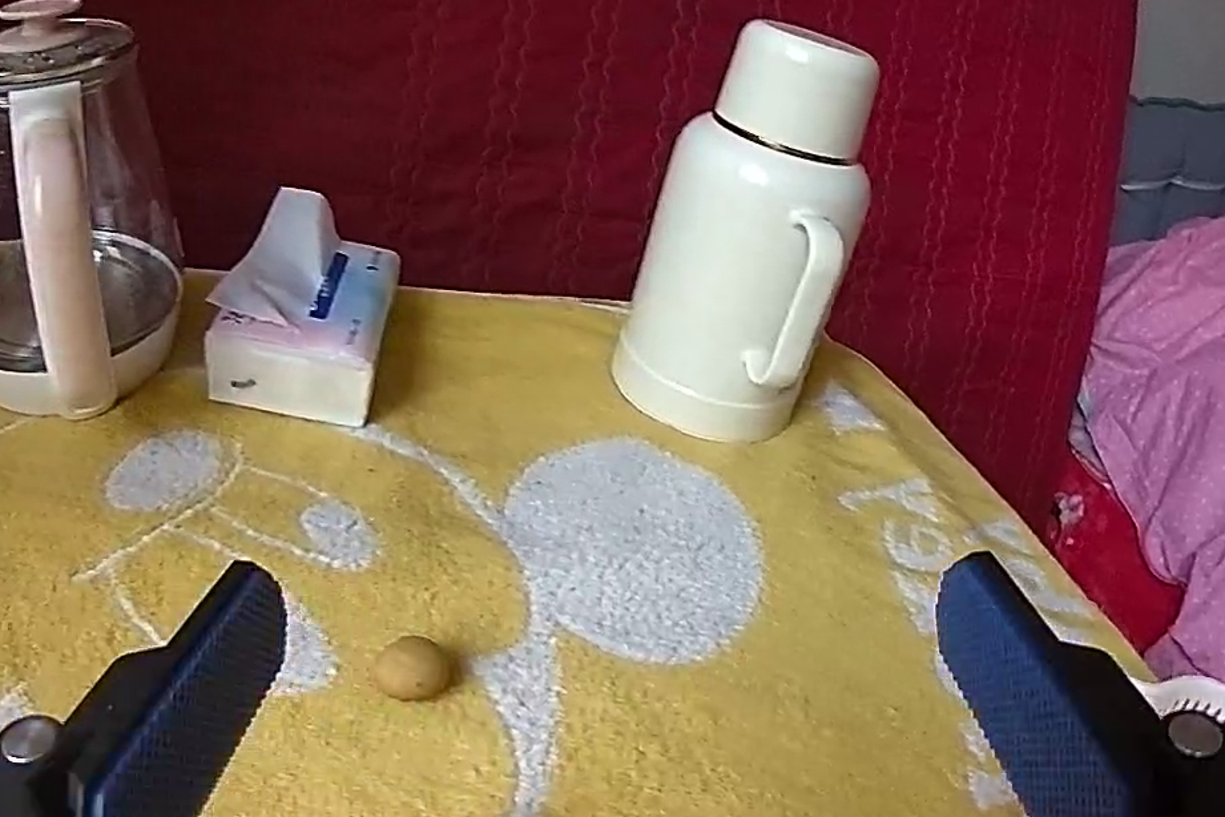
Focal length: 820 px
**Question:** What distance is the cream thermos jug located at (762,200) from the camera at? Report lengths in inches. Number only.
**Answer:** 17.2

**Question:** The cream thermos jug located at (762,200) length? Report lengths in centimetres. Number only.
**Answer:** 24.7

